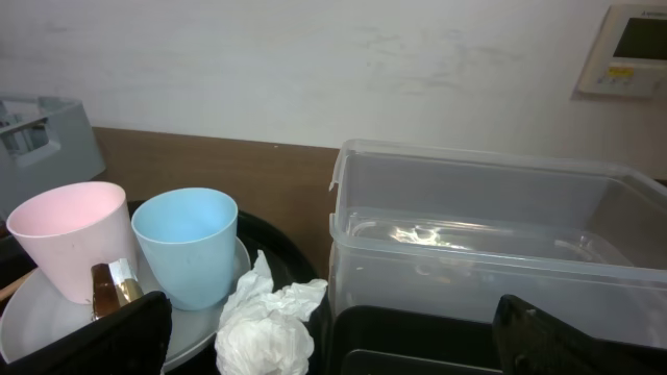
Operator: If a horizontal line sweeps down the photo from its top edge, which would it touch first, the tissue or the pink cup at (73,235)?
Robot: the pink cup
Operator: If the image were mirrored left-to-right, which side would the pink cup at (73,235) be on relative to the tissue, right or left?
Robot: right
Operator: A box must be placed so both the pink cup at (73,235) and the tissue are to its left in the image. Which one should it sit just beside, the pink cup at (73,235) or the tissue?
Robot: the tissue
